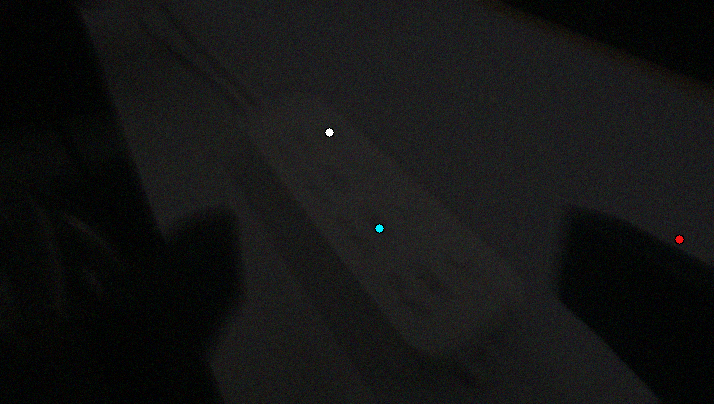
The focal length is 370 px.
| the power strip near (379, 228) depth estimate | 190 mm |
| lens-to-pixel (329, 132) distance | 245 mm |
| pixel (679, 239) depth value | 242 mm |
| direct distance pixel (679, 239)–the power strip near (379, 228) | 209 mm |
